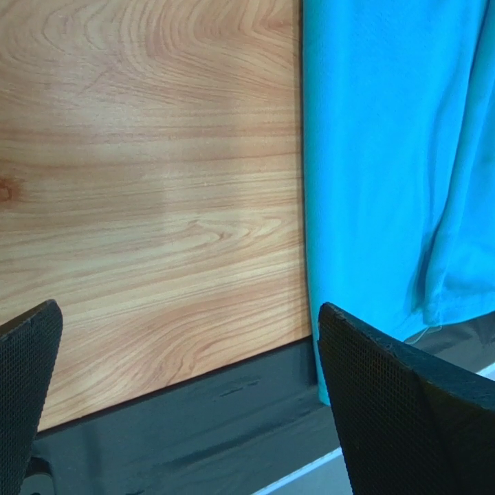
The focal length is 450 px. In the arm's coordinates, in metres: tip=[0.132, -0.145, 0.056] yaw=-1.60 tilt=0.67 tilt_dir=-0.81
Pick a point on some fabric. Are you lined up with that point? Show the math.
Fabric: pixel (436, 76)
Where the gripper would land if lowered vertically: (130, 252)
Offset right in the picture ≈ 0.177 m
Offset up in the picture ≈ 0.068 m
Picture right, in the arm's axes = (cos(yaw), sin(yaw)) = (cos(-1.60), sin(-1.60)) = (-0.029, -1.000)
Picture up, in the arm's axes = (-sin(yaw), cos(yaw)) = (1.000, -0.029)
Move = offset right × picture right + offset up × picture up = 0.177 × (-0.029, -1.000) + 0.068 × (1.000, -0.029) = (0.063, -0.179) m
Goal = tip + move = (0.132, -0.145) + (0.063, -0.179) = (0.195, -0.324) m
Distance to move = √(0.063² + (-0.179)²) = 0.190 m
Lined up (within 0.02 m)? 0.190 ≥ 0.02, so no
